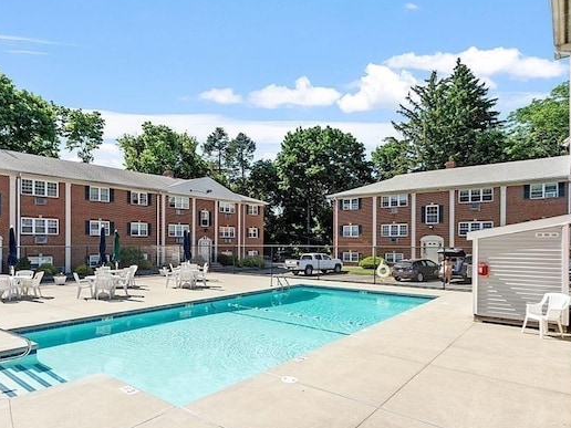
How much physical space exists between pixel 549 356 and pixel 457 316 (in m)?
3.67

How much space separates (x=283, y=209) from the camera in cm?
4929

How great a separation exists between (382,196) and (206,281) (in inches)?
699

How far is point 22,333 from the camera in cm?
897

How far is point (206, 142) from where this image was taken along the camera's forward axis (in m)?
63.8

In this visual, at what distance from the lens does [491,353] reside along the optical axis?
7.39m

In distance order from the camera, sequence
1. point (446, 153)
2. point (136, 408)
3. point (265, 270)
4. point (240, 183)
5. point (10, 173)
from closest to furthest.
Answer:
point (136, 408) → point (10, 173) → point (265, 270) → point (446, 153) → point (240, 183)

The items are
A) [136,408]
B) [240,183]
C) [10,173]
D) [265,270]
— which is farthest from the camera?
[240,183]

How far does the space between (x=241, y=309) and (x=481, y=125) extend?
134 feet

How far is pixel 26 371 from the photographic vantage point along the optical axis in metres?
7.02

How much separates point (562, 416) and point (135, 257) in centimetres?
2469

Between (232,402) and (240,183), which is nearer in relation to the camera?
(232,402)

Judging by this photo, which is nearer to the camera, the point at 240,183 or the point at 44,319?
the point at 44,319

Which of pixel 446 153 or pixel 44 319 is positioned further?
pixel 446 153

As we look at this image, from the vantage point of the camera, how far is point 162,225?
30.1 metres

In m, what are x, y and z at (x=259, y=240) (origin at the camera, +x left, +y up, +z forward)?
(2.65, -2.65, 39.69)

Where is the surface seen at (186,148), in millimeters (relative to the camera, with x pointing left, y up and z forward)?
(12545, 8232, 49778)

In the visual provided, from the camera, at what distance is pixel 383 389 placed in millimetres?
5452

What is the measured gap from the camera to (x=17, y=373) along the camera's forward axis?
22.3 ft

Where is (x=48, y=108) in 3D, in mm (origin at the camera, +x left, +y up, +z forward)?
(22837, 10112, 37142)

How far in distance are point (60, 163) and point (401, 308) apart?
78.1 ft

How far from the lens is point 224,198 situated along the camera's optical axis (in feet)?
115

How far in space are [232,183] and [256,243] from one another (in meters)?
22.8
